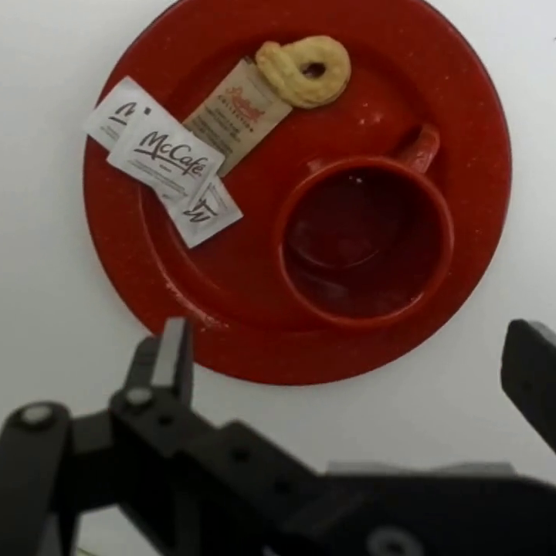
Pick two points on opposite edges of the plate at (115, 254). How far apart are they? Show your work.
Physical size ≈ 26.2 cm
Edge pixels: (83, 192), (510, 192)
Apparent size = 510 − 83 = 427 px
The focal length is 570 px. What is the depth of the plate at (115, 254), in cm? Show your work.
Distance from the camera = focal length × physical size / apparent size = 570 × 26.2 / 427 = 35.0 cm
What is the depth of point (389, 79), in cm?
34.0
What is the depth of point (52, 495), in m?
0.086
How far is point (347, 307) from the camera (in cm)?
33.5
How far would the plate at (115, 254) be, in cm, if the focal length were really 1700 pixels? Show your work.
Distance from the camera = focal length × physical size / apparent size = 1700 × 26.2 / 427 = 104.3 cm
